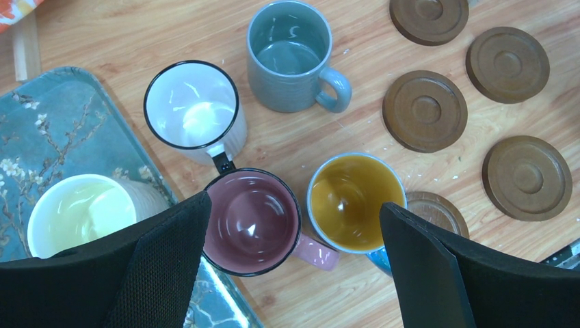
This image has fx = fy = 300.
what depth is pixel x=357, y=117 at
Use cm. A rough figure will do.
38 cm
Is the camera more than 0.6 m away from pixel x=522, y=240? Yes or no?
No
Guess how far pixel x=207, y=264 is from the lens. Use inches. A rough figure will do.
13 in
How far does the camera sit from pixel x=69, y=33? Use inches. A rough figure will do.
15 in
